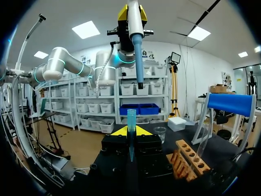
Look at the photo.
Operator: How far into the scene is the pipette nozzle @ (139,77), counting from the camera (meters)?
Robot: 0.13 m.
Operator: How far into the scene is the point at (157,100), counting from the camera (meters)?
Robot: 2.36 m.
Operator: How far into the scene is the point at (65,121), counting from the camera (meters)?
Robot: 2.06 m.
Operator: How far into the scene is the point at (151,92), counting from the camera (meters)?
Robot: 1.82 m.
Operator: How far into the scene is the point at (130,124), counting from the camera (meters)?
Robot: 0.11 m.
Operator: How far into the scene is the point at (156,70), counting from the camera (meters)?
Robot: 1.82 m.
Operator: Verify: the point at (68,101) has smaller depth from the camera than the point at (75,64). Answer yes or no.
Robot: No.
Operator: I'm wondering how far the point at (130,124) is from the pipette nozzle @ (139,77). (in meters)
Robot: 0.07 m.
